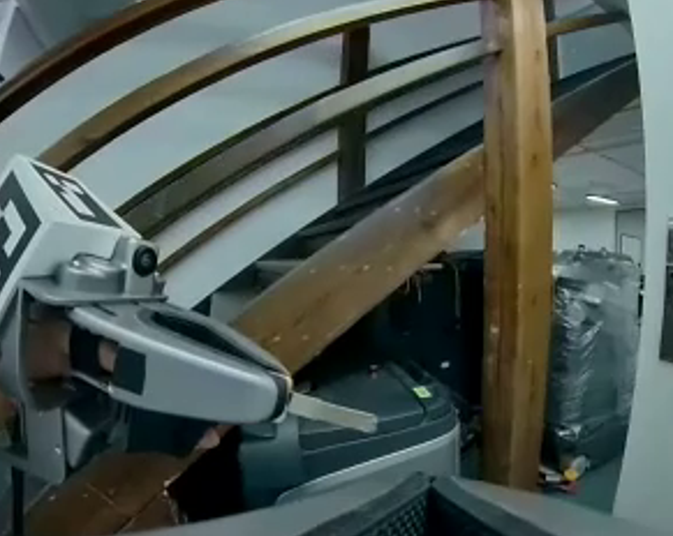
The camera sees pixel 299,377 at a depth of 102cm.
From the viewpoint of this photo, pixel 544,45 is 92cm away.
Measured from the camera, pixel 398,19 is 236cm away.
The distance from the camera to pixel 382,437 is 74cm.
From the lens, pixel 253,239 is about 221cm away.
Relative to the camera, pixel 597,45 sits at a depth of 237cm.
